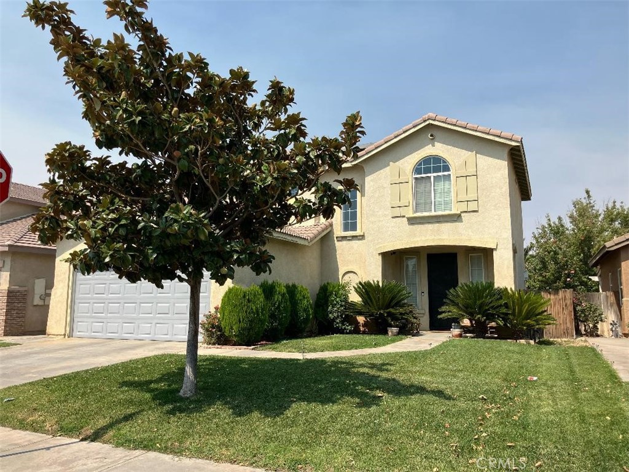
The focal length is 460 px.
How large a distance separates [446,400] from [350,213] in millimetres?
11763

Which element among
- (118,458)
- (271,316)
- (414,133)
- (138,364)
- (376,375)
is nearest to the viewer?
(118,458)

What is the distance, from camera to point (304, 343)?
480 inches

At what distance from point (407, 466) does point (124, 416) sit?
3694 mm

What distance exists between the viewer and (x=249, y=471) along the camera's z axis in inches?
166

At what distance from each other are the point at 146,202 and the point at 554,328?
13551mm

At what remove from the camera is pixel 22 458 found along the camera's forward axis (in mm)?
4707

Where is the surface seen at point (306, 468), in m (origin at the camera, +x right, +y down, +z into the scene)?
(-0.08, 2.13, 4.20)

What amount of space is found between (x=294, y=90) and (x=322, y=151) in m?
1.43

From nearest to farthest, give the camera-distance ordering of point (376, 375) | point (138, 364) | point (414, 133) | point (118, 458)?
point (118, 458) < point (376, 375) < point (138, 364) < point (414, 133)

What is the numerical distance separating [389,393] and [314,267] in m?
10.6

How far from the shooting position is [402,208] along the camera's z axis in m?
15.9

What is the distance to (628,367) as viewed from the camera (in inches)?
342

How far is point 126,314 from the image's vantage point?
14266 millimetres

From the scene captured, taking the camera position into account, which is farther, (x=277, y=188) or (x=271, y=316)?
(x=271, y=316)

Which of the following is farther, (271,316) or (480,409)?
(271,316)

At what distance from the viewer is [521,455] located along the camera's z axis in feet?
14.3

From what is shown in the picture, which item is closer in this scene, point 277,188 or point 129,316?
point 277,188

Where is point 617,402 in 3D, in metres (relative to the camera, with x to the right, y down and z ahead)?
(4.06, 2.24, 6.12)

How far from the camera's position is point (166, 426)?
17.7 ft

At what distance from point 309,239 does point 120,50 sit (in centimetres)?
1067

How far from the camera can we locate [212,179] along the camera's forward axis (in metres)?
6.40

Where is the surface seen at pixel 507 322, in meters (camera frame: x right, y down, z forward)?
(5.51, 2.46, 13.01)
